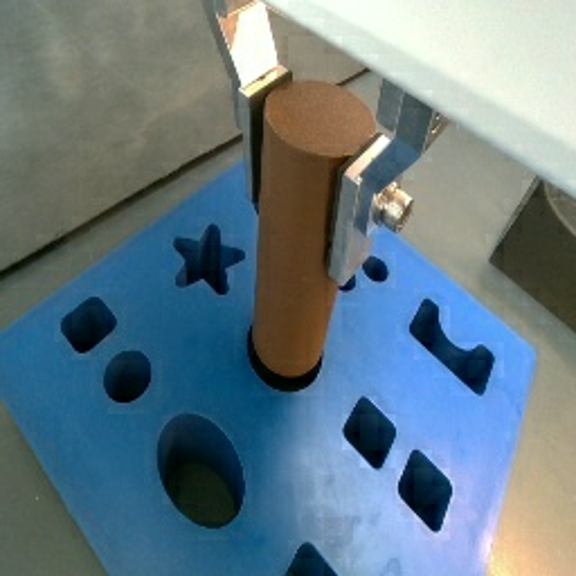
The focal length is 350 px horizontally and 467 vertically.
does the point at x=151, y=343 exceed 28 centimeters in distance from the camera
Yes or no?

No

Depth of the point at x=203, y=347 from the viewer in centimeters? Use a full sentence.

From where the picture was taken, the point at x=203, y=347 is about 19.0 centimeters away.

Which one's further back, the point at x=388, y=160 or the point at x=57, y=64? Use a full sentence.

Of the two, the point at x=388, y=160 and the point at x=57, y=64, the farther is the point at x=57, y=64.

